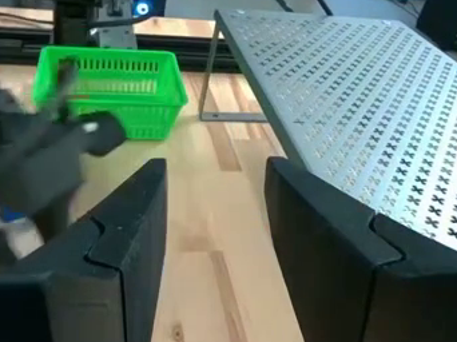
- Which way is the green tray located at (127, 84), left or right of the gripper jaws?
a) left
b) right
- a
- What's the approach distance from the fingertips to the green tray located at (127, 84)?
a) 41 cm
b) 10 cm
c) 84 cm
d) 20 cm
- a
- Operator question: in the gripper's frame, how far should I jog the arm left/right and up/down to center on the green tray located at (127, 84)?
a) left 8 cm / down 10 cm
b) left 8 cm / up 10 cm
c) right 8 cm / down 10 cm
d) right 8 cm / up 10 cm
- a
